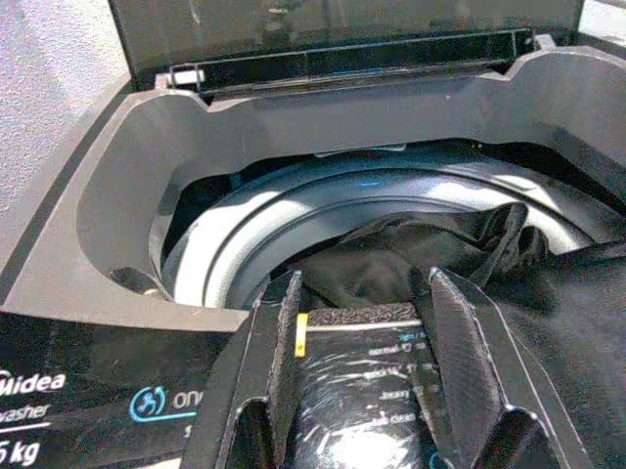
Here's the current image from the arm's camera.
Query: Depth to the black plastic-wrapped packet at pixel [367, 376], please.
Result: About 0.129 meters
Query: So how far away from us is point [270, 187] in this picture?
Result: About 0.455 meters
Query: Please compute the straight-line distance between point [216, 104] and the black plastic-wrapped packet at pixel [367, 376].
Result: About 0.307 meters
Query: Of the two, point [495, 450] and point [216, 104], which one is farther back?
Result: Point [216, 104]
Query: From point [414, 32], how far is point [495, 450]?
Result: About 0.382 meters
Query: Of point [479, 212] and point [469, 96], which is a longer way from the camera?
Result: Point [479, 212]
